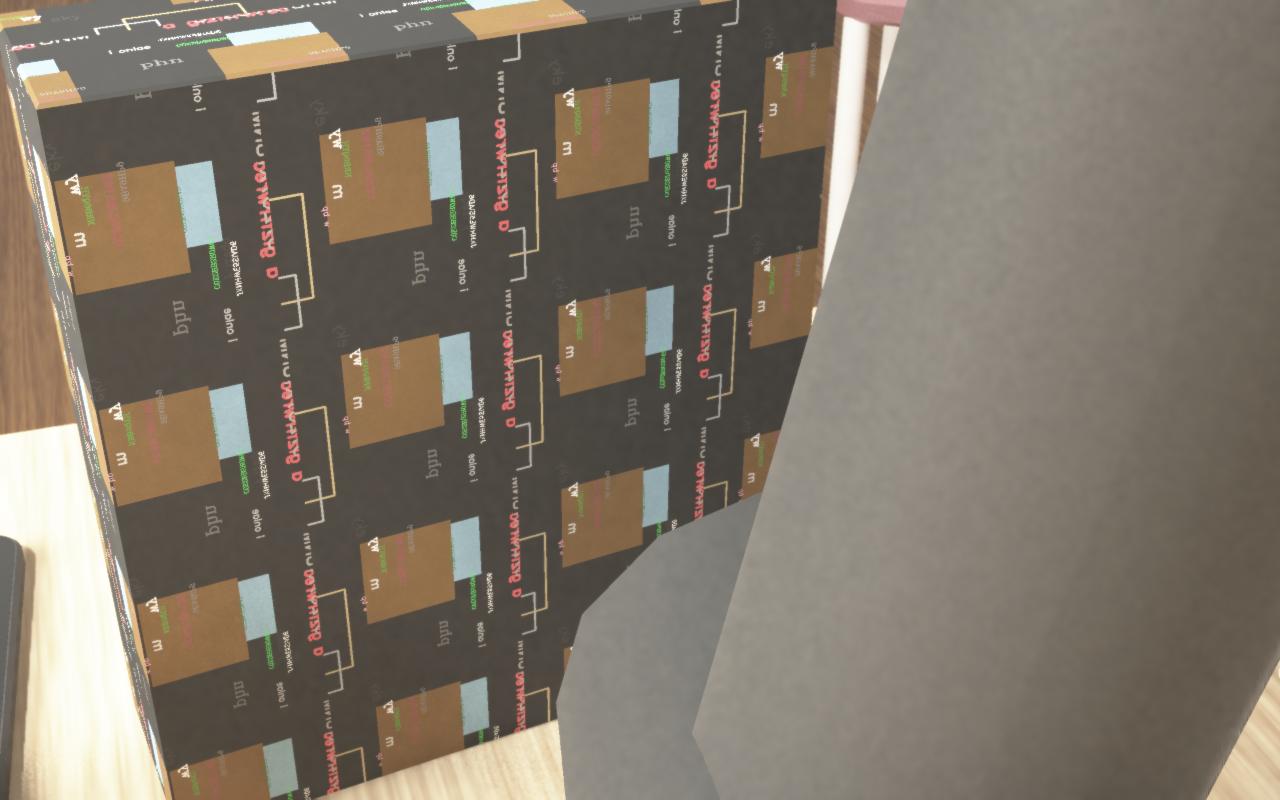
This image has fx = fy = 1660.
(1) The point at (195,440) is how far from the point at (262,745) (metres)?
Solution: 0.095 meters
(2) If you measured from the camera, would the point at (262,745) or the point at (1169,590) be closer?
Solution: the point at (1169,590)
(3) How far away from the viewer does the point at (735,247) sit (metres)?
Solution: 0.409 meters
